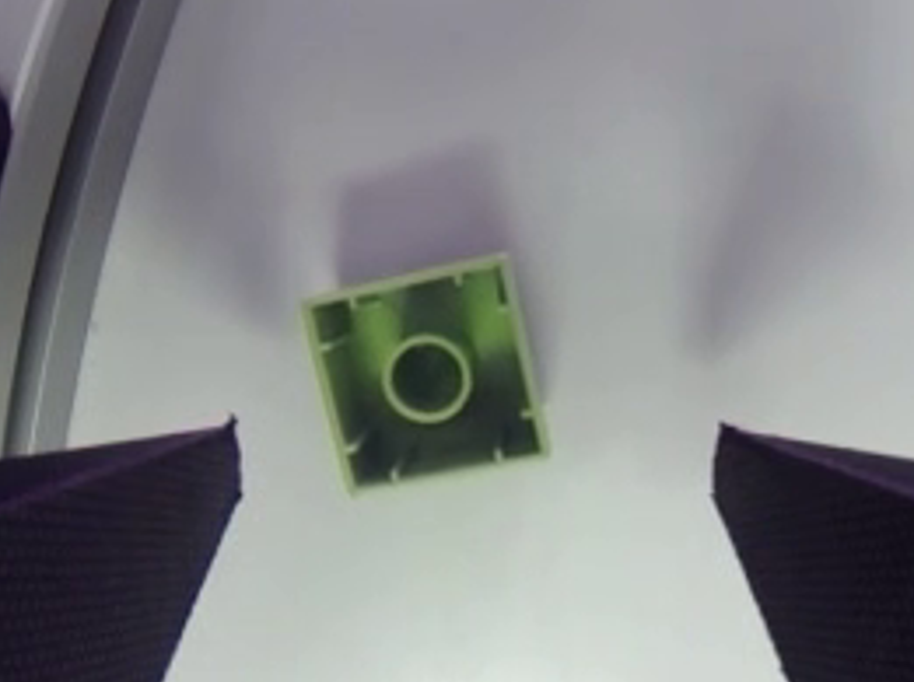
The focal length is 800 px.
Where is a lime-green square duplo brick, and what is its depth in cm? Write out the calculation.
Position in the image: (421, 351)
Edges: (325, 398), (526, 353)
Apparent span = √((526 − 325)² + (398 − 353)²) = 206 px
Actual span ≈ 3.2 cm
Distance from the camera = focal length × actual span / apparent span = 800 × 3.2 / 206 = 12.4 cm
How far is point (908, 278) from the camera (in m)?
0.137
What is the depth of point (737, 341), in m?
0.138
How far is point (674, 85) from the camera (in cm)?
13.9
